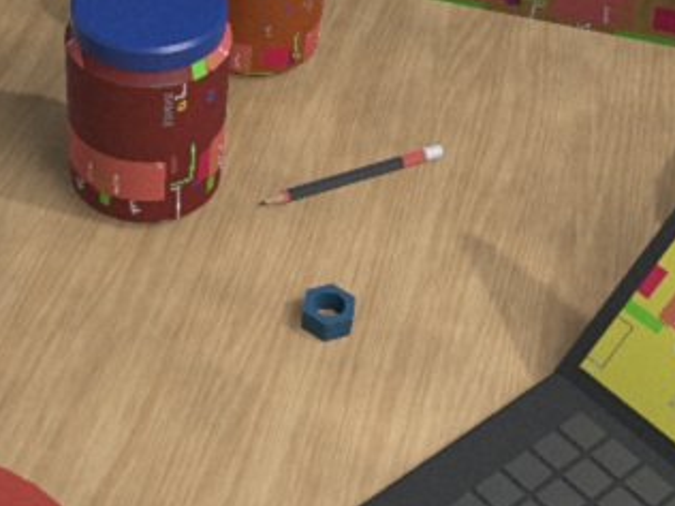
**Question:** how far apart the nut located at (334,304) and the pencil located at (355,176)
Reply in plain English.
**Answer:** A straight line from the nut located at (334,304) to the pencil located at (355,176) would be 10.0 cm long.

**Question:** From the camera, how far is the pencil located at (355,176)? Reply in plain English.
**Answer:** From where the picture was taken, the pencil located at (355,176) is about 72.9 cm away.

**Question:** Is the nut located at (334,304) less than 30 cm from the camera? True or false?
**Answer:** False

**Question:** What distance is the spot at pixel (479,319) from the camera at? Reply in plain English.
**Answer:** From the viewpoint of this photo, the spot at pixel (479,319) is 67.3 cm away.

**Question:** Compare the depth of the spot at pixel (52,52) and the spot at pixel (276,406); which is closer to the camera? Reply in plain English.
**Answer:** The nearer to the camera, of the spot at pixel (52,52) and the spot at pixel (276,406), is the spot at pixel (276,406).

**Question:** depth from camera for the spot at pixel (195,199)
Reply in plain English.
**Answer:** In this image, the depth of the spot at pixel (195,199) is roughly 68.8 cm.

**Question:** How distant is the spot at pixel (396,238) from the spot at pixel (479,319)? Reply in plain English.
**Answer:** Measured point to point, the spot at pixel (479,319) and the spot at pixel (396,238) are 6.9 cm apart.

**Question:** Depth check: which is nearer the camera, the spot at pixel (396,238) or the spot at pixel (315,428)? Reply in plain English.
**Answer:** Between the spot at pixel (396,238) and the spot at pixel (315,428), the one that comes first in depth is the spot at pixel (315,428).

